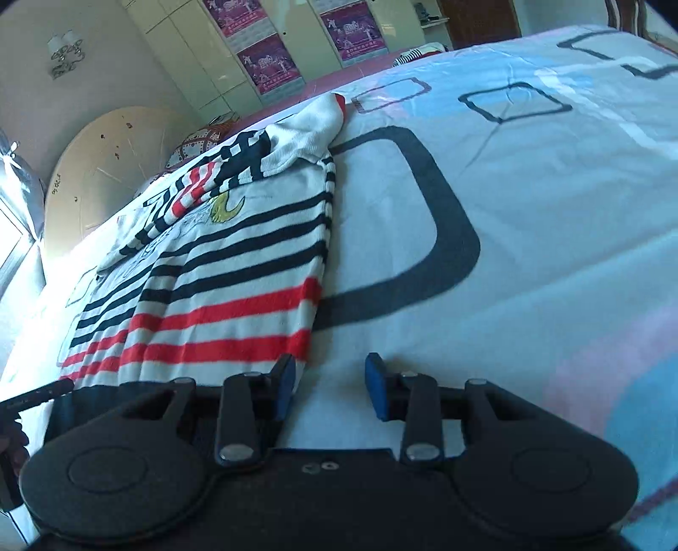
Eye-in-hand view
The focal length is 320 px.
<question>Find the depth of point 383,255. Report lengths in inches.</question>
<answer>~8.2 in</answer>
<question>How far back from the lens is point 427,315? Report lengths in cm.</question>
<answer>~16.6 cm</answer>
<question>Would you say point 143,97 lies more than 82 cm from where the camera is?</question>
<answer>yes</answer>
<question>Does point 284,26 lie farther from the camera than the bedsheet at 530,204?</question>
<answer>yes</answer>
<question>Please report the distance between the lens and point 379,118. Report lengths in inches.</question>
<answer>~13.9 in</answer>
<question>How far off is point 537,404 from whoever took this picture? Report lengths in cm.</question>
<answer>~11.0 cm</answer>
